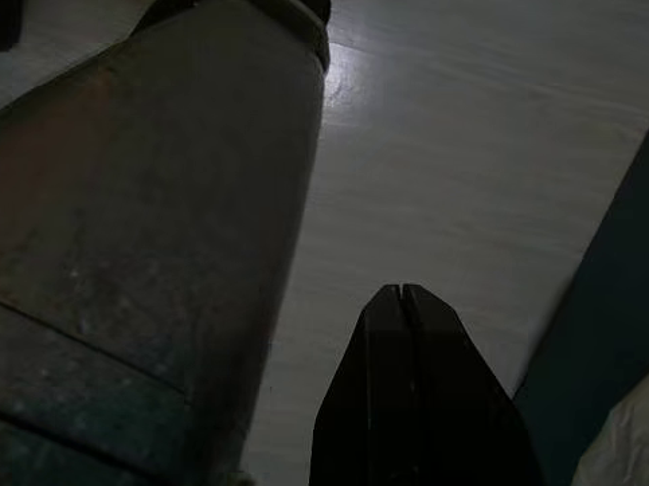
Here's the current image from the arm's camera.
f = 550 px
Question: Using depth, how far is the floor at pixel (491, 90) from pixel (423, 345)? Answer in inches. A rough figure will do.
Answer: Around 21 inches

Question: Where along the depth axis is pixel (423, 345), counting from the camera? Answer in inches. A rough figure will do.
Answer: Around 3 inches

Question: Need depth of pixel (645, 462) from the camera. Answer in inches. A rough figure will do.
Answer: Around 18 inches

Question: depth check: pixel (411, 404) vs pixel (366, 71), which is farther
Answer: Pixel (366, 71)

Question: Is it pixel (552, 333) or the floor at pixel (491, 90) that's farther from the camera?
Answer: Pixel (552, 333)

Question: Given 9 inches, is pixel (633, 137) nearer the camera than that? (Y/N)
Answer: N

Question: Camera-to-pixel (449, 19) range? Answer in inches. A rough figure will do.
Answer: Around 21 inches

